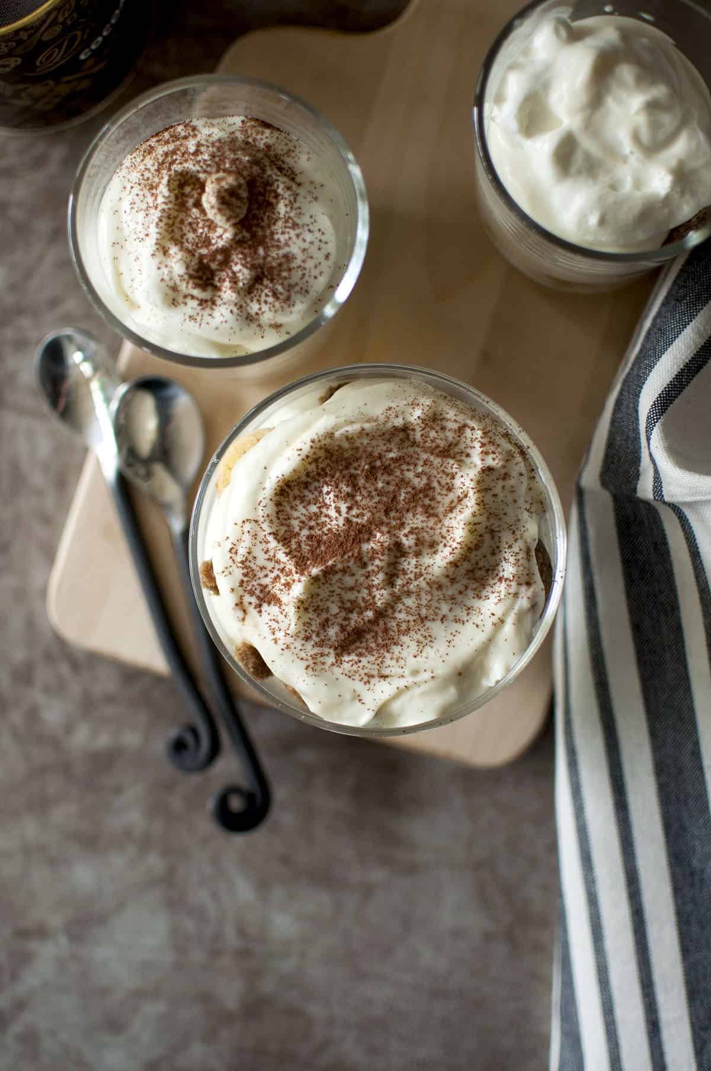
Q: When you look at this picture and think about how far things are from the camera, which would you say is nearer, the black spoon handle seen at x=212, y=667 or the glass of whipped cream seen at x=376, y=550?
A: the glass of whipped cream
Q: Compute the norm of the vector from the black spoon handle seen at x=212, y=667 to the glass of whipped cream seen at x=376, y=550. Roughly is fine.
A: 7 centimeters
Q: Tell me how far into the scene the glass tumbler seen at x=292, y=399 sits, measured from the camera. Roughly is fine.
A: 31 centimeters
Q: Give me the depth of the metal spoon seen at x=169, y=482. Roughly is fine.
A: 34 centimeters
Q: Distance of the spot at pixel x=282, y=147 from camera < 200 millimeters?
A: no
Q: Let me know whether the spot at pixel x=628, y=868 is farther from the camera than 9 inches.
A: yes
